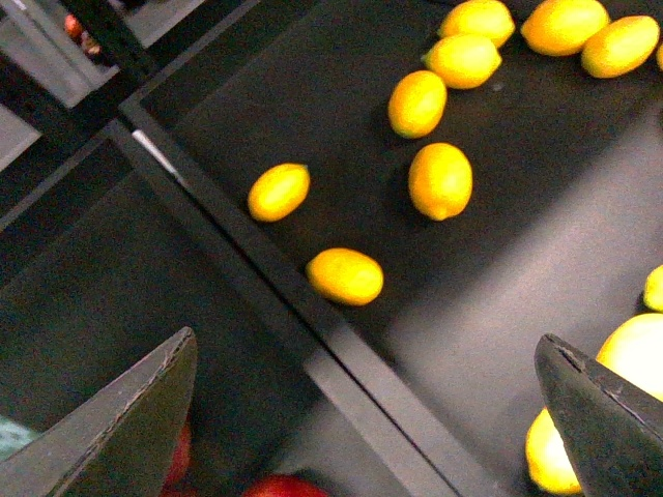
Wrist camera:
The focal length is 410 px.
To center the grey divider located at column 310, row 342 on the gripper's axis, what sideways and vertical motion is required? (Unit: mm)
left: 28 mm, down: 189 mm
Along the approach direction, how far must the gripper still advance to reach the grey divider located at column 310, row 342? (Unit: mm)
210 mm
